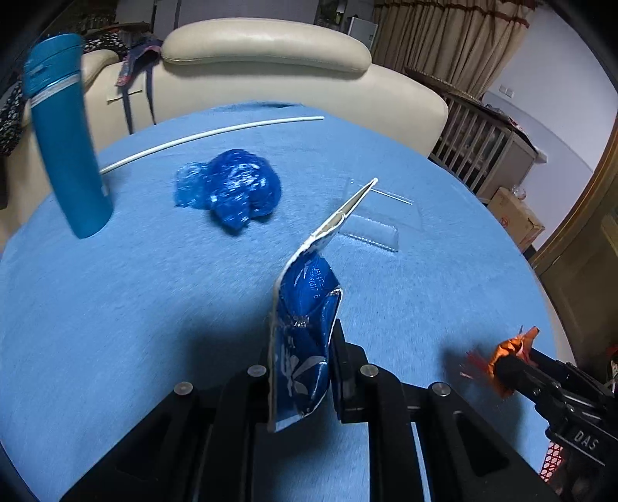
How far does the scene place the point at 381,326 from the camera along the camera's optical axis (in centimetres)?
19.1

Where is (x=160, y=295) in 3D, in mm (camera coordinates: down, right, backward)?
(28, -124, -170)

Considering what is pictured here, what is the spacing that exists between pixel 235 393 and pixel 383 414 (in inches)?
1.82

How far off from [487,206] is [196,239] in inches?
86.35

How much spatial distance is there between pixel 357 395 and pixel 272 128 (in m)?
0.48

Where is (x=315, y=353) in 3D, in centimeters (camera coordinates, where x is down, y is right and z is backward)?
(3.9, 0.3, -9.5)

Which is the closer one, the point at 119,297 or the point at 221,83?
the point at 119,297

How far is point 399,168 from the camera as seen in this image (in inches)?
16.05

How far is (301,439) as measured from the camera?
0.410ft

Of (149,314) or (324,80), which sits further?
(324,80)

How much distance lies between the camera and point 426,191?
1.218ft

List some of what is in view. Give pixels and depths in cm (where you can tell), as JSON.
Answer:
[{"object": "clear plastic sleeve", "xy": [371, 224]}, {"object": "tall teal bottle", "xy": [62, 135]}, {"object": "crumpled blue plastic bag", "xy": [232, 189], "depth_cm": 19.8}, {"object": "flattened blue printed carton", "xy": [305, 340], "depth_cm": 9.8}, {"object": "thin white straw", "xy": [210, 133], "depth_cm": 36.5}]

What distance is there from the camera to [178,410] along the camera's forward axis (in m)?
0.05

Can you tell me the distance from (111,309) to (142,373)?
0.223 feet

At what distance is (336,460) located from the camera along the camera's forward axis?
11.7cm

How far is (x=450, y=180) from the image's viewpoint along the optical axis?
0.44 meters

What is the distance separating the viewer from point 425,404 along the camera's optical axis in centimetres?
6.3

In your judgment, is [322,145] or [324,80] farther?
[324,80]
